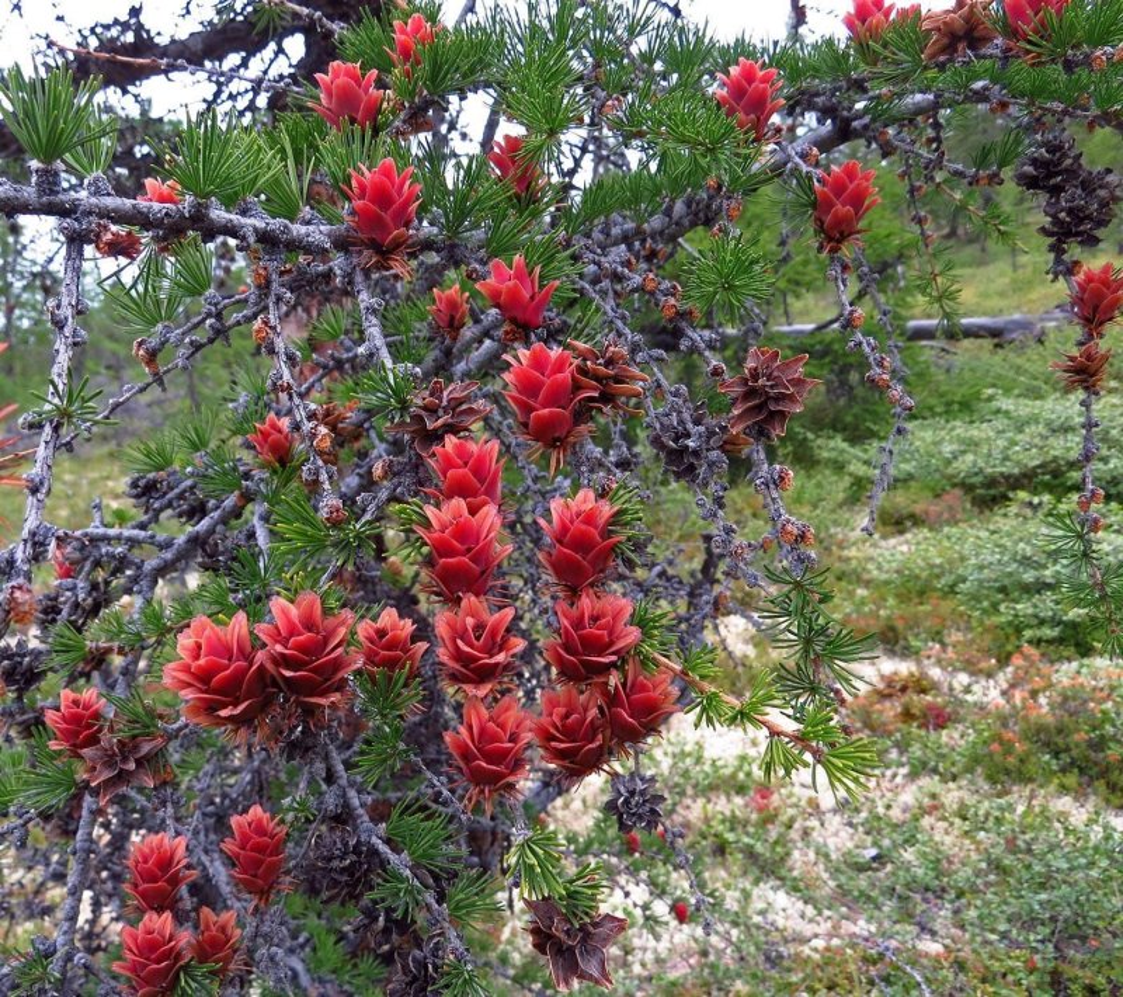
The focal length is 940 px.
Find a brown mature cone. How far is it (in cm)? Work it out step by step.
Pixel: (441, 413)
Edges: (389, 431), (479, 385)
Apparent size = √((479 - 389)² + (431 - 385)²) = 101 px
Actual size ≈ 2.2 cm
Distance = focal length × actual size / apparent size = 940 × 2.2 / 101 = 20.5 cm
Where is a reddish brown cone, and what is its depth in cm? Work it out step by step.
Pixel: (221, 676)
Edges: (195, 617), (246, 735)
Apparent size = √((246 - 195)² + (735 - 617)²) = 129 px
Actual size ≈ 2.4 cm
Distance = focal length × actual size / apparent size = 940 × 2.4 / 129 = 17.5 cm
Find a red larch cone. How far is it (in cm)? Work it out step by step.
Pixel: (490, 749)
Edges: (484, 810), (503, 697)
Apparent size = √((503 - 484)² + (810 - 697)²) = 115 px
Actual size ≈ 2.2 cm
Distance = focal length × actual size / apparent size = 940 × 2.2 / 115 = 18.0 cm
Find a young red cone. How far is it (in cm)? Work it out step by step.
Pixel: (546, 398)
Edges: (534, 344), (563, 461)
Apparent size = √((563 - 534)² + (461 - 344)²) = 121 px
Actual size ≈ 2.6 cm
Distance = focal length × actual size / apparent size = 940 × 2.6 / 121 = 20.2 cm
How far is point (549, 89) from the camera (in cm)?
25.8
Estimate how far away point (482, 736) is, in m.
0.180
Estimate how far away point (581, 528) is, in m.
0.184
